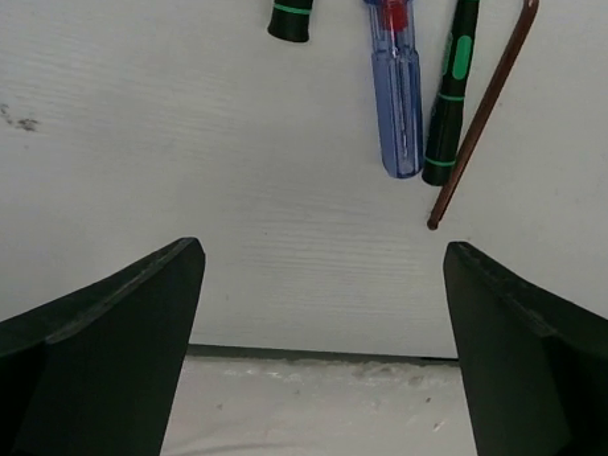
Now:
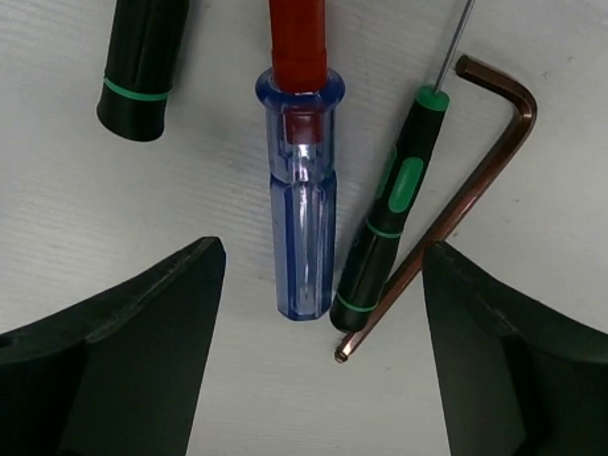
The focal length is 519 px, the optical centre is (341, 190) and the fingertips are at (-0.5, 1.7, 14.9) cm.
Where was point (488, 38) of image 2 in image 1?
out of view
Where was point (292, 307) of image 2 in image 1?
[397, 166]
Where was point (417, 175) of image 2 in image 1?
[468, 48]
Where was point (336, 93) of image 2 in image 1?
out of view
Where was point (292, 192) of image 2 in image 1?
[390, 66]
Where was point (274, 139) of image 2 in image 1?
[376, 29]
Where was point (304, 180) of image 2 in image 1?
[397, 57]
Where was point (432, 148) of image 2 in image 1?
[475, 29]
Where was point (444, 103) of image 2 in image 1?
out of view
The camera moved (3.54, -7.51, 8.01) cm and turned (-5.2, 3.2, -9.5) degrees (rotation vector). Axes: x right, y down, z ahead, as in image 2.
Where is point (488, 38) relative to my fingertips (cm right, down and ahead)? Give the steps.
Match in image 1: out of view, so can't triangulate
Depth ≈ 14.8 cm
Right of the camera = (x - centre x) × depth / focal length = (488 - 341) × 14.8 / 519 = 4.2 cm
Down from the camera = (y - centre y) × depth / focal length = (38 - 190) × 14.8 / 519 = -4.3 cm
From the fingertips = (right, down, depth) - fingertips = (4.2, -4.3, 14.8) - (-0.5, 1.7, 14.9) = (4.7, -6.0, -0.1) cm
Between the fingers? no
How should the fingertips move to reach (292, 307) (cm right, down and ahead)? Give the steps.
Match in image 1: (397, 166)
Lens distortion: small
With the camera's turn undone = (397, 166) rotated by (5.2, -3.2, 9.5) degrees = (375, 126)
Disparity in y = 126 - 307 = -181 px
Pixels from centre = 126 - 190 = -64 px
Depth = (focal length × move down - pixels from centre × move ahead) / disparity = (519 × (-7.51) - (-64) × 8.01) / (-181) = (-3897.69 - (-512.64)) / (-181) = -3385.05 / (-181) = 18.7 cm
Right of the camera = (x - centre x) × depth / focal length = (292 - 341) × 18.7 / 519 = -1.8 cm
Down from the camera = (y - centre y) × depth / focal length = (307 - 190) × 18.7 / 519 = 4.2 cm
From the fingertips = (right, down, depth) - fingertips = (-1.8, 4.2, 18.7) - (-0.5, 1.7, 14.9) = (-1.3, 2.5, 3.8) cm
Between the fingers? no
